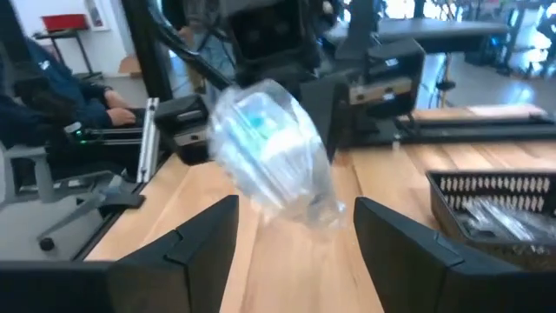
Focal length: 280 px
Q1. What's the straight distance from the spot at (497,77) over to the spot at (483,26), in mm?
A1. Roughly 3457 millimetres in a straight line.

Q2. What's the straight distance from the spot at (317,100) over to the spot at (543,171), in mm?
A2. Roughly 314 millimetres in a straight line.

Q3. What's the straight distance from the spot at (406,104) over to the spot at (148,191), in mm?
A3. Roughly 380 millimetres in a straight line.

